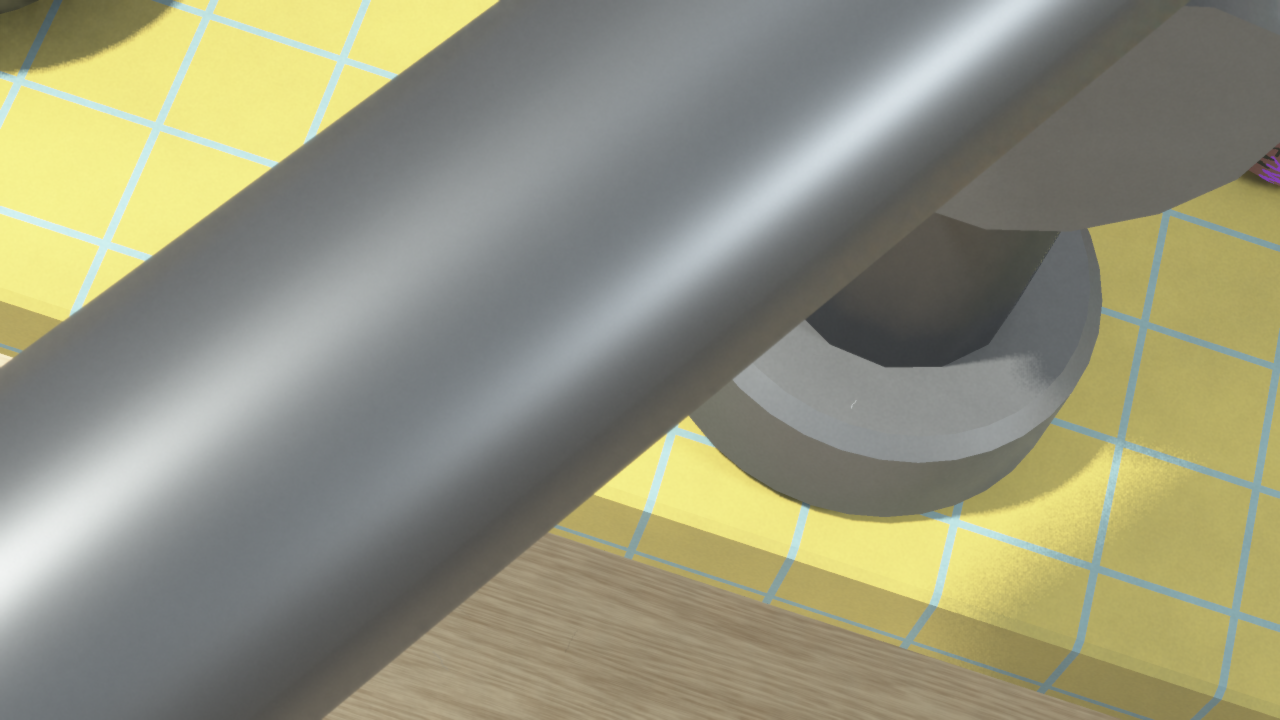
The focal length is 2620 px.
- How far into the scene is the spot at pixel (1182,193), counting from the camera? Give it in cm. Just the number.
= 45.9
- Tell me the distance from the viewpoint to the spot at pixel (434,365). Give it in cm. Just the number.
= 28.4
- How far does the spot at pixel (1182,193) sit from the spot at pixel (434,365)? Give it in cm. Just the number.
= 21.3
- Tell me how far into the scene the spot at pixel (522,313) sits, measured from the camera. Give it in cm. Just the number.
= 28.8
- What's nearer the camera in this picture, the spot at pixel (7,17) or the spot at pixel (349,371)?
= spot at pixel (349,371)
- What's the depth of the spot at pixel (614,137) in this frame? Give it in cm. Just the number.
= 29.5
